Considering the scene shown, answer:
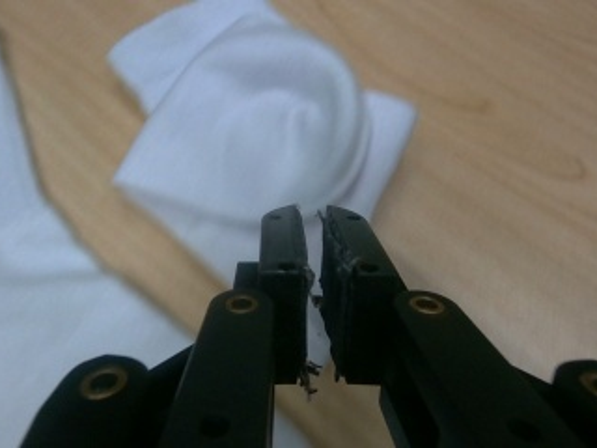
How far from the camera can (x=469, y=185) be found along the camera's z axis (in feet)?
0.506

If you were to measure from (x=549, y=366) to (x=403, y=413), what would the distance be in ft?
0.301

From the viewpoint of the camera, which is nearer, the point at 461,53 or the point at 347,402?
the point at 347,402

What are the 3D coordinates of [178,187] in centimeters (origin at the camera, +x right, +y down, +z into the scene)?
(-3.8, -1.2, 12.7)

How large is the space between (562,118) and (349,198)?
0.103 m

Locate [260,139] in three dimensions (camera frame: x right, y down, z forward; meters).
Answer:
(-0.012, -0.027, 0.127)

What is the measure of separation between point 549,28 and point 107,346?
21.7 cm

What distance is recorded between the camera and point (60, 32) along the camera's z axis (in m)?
0.170

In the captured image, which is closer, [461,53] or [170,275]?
[170,275]

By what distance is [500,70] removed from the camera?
17.3cm

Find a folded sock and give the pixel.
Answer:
(258, 120)

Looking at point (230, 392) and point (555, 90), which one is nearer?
point (230, 392)

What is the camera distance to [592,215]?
6.01 inches

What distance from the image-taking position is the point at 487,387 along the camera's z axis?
5.5 centimetres

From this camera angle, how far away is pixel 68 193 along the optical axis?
14.4cm

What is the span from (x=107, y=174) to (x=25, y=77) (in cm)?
6.2

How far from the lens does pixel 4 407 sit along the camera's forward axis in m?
0.115

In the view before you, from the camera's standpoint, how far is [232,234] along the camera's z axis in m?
0.124
